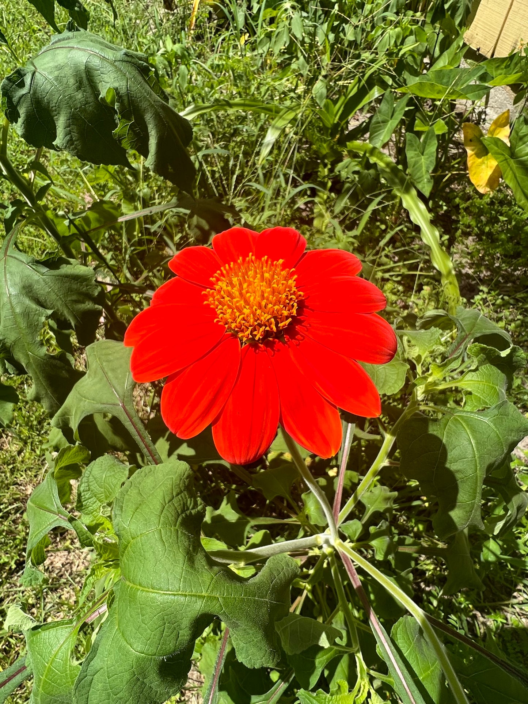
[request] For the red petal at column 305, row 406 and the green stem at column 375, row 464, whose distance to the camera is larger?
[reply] The green stem
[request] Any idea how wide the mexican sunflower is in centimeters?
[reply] 8.2 centimeters
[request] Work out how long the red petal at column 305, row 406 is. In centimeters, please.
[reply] 3.6 centimeters
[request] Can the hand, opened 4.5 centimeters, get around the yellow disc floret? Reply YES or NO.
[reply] YES
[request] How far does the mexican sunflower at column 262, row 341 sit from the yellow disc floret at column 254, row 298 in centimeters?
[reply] 1.4 centimeters
